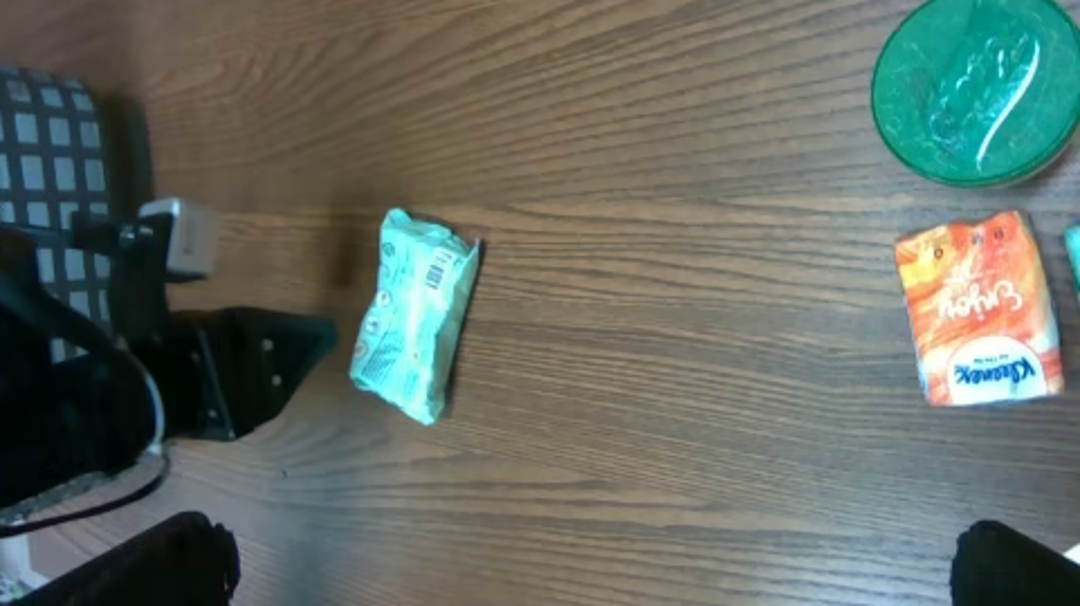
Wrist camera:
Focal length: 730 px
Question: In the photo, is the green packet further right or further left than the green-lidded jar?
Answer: Left.

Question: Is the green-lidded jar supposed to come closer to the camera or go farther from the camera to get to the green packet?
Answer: Farther.

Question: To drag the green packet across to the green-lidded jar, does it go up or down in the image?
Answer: Up.

